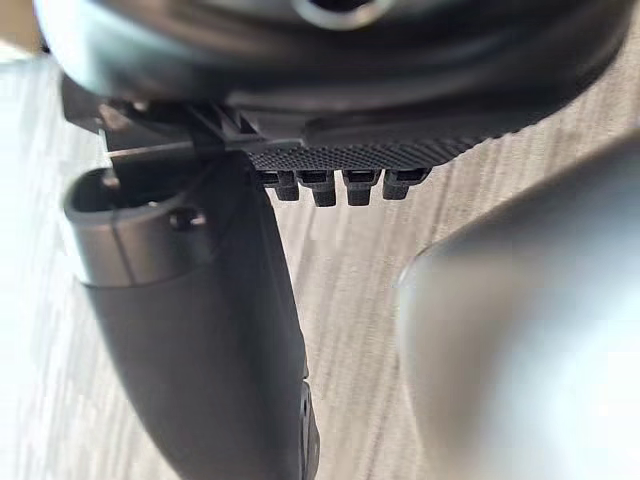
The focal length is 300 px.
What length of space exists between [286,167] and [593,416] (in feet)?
0.514

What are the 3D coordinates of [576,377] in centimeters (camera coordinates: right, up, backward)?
(10.4, -5.6, -12.5)

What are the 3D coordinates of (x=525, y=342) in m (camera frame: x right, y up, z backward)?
(0.090, -0.044, -0.136)

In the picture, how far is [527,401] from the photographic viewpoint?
0.435ft

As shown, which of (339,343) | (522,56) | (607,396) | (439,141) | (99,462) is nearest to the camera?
(522,56)

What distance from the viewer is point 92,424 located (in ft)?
3.672

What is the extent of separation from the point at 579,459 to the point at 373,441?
1.968 feet

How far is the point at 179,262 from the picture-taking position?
1.66 inches

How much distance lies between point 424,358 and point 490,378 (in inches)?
1.38

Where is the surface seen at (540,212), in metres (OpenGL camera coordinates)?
(0.108, 0.016, -0.153)

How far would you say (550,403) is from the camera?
12.7 centimetres

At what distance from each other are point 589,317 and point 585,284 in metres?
0.014

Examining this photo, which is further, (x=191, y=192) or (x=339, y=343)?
(x=339, y=343)

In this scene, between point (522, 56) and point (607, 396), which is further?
point (607, 396)

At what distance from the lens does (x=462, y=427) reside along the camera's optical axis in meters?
0.154

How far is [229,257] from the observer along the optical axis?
0.048 meters

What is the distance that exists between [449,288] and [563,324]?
0.165 ft

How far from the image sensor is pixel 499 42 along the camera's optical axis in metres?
0.041

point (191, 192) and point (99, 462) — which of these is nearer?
point (191, 192)

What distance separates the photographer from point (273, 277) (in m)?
0.063

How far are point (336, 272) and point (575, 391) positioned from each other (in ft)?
1.914

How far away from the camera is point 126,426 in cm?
101.9

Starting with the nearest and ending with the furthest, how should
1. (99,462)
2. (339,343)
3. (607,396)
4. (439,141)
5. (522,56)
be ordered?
(522,56)
(439,141)
(607,396)
(339,343)
(99,462)
